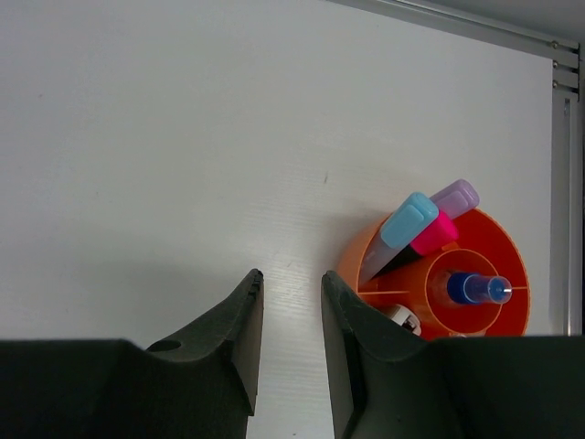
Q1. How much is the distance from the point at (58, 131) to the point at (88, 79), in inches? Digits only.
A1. 2.4

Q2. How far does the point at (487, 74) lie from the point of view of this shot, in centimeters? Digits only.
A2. 43.5

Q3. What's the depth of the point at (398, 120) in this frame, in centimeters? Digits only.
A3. 40.5

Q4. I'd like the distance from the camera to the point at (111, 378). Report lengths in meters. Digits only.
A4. 0.032

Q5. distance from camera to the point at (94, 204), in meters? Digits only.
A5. 0.341

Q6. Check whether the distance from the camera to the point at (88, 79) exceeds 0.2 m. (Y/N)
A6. Y

